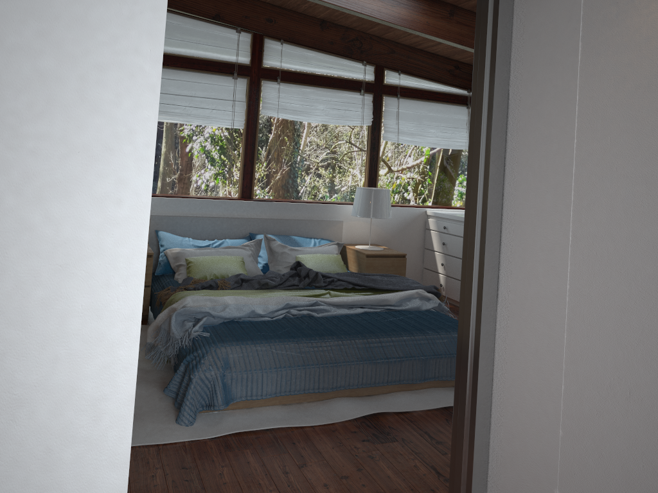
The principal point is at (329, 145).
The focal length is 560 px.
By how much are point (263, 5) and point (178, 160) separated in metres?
1.75

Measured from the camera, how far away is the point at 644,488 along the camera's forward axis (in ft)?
3.47

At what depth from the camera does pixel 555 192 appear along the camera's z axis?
4.32 ft

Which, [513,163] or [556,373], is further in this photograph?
[513,163]

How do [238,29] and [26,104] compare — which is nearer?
[26,104]

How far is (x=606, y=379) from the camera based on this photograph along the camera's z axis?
3.78 feet

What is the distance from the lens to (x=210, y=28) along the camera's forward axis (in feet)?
17.4

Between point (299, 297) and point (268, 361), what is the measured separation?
0.79 meters

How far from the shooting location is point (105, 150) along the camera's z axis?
0.55 meters

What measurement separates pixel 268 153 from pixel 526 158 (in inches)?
169

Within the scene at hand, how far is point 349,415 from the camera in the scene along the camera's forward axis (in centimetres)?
286

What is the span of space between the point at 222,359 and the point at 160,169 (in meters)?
2.65

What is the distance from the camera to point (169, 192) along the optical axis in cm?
518

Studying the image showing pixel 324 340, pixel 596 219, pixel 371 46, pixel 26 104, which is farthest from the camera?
pixel 371 46

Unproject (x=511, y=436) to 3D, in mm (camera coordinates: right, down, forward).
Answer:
(450, 720, 1384)

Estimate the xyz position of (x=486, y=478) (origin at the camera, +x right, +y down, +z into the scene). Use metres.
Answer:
(0.40, 0.86, 1.44)

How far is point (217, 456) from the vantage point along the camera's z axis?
241 centimetres

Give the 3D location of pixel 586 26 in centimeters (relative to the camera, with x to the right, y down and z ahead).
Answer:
(58, -27, 127)

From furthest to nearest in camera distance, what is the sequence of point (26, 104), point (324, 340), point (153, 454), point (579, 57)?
point (324, 340)
point (153, 454)
point (579, 57)
point (26, 104)

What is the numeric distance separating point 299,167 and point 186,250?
1.50 meters

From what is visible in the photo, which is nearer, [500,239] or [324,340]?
[500,239]

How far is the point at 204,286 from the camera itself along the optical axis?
12.9 feet

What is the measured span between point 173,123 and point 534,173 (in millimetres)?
4295
